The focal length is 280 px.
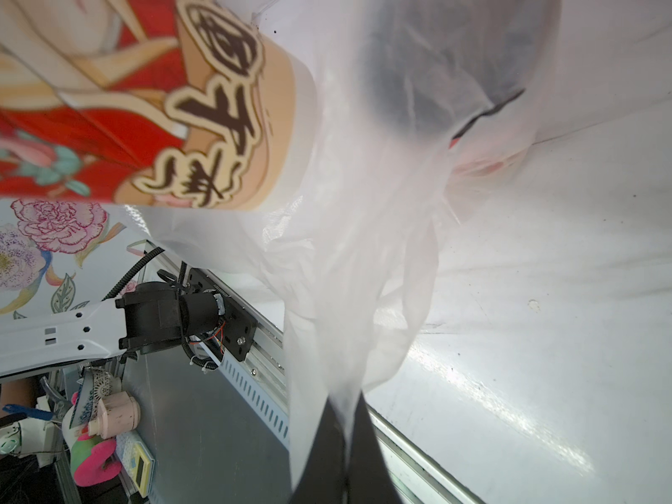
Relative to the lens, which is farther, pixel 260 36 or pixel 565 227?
pixel 565 227

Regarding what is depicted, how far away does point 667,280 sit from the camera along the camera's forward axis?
19.6 centimetres

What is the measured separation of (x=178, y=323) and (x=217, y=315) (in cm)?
6.6

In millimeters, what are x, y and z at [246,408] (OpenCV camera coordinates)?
(-141, 229, 458)

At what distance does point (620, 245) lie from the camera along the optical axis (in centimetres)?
21.0

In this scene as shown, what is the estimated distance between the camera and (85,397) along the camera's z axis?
664 mm

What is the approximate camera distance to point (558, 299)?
232 millimetres

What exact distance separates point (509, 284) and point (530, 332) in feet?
0.132

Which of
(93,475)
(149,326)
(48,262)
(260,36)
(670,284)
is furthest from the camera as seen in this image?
(93,475)

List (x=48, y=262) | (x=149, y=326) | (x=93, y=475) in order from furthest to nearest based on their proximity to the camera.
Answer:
(x=93, y=475) → (x=48, y=262) → (x=149, y=326)

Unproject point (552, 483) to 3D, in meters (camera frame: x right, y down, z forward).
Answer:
(0.180, 0.178, 0.235)

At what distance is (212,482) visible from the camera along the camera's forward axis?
0.502 m

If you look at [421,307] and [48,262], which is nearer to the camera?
[421,307]

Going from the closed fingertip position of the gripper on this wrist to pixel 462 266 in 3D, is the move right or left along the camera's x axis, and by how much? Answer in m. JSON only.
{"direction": "right", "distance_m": 0.122}

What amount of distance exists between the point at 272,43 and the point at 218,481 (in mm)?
608

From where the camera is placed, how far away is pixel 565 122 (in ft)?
0.749

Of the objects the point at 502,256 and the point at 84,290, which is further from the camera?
the point at 84,290

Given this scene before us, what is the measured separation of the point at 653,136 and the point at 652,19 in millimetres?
83

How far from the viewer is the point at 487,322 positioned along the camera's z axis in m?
0.262

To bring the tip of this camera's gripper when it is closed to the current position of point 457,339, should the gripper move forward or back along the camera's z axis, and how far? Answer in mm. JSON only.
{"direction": "forward", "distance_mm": 181}

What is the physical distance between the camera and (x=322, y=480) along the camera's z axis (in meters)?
0.061

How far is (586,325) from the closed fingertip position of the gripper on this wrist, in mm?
234

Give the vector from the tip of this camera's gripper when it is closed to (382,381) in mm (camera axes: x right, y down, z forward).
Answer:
(48, 85, 218)

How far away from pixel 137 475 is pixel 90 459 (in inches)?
5.06

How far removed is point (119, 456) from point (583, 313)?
924 mm

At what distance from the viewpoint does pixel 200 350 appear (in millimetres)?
529

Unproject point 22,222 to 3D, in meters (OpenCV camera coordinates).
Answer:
(-0.560, -0.049, 0.518)
